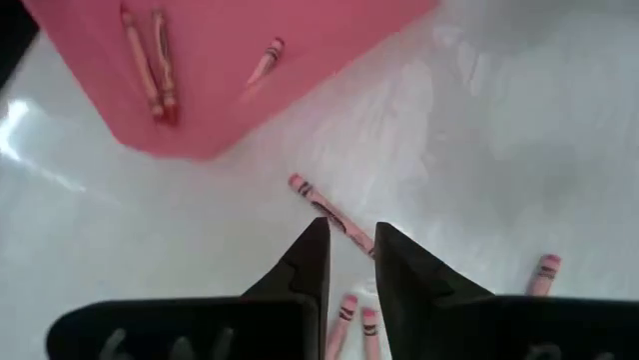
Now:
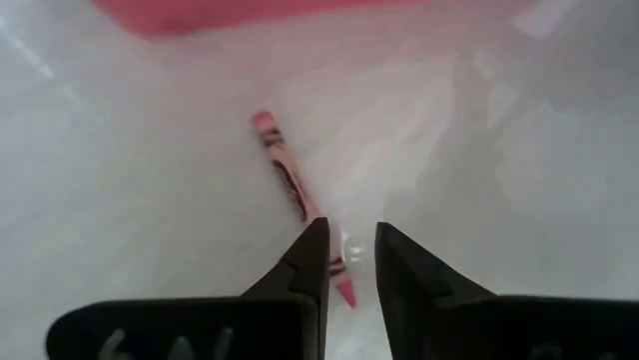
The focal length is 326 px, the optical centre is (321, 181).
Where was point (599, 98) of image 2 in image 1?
[514, 60]
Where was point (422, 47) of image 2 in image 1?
[374, 83]
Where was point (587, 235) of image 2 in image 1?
[545, 159]
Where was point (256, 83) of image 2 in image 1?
[278, 156]
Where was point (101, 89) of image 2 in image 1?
[192, 199]
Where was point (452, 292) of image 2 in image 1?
on the gripper
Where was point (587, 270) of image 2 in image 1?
[555, 184]
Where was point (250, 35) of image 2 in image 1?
[262, 128]
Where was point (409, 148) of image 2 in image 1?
[392, 154]
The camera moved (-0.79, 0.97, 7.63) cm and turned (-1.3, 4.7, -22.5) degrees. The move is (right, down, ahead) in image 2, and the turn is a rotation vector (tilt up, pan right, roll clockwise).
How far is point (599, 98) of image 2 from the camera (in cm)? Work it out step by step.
Match in image 1: (514, 60)
Lens distortion: small
Without the rotation = (514, 60) rotated by (1.3, -4.7, 22.5) degrees = (512, 133)
Disparity in x = 512 - 599 = -87 px
Pixels from centre = 512 - 321 = 191 px
Depth = (focal length * move right - pixels from centre * move ahead) / disparity = (326 * (-0.79) - 191 * 7.63) / (-87) = (-257.54 - 1457.33) / (-87) = -1714.87 / (-87) = 19.7 cm
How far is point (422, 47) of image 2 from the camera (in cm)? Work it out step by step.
Match in image 1: (374, 83)
Lens distortion: small
Without the rotation = (374, 83) rotated by (1.3, -4.7, 22.5) degrees = (382, 99)
Disparity in y = 99 - 47 = 52 px
Pixels from centre = 99 - 181 = -82 px
Depth = (focal length * move down - pixels from centre * move ahead) / disparity = (326 * 0.97 - (-82) * 7.63) / 52 = (316.22 - (-625.66)) / 52 = 941.88 / 52 = 18.1 cm
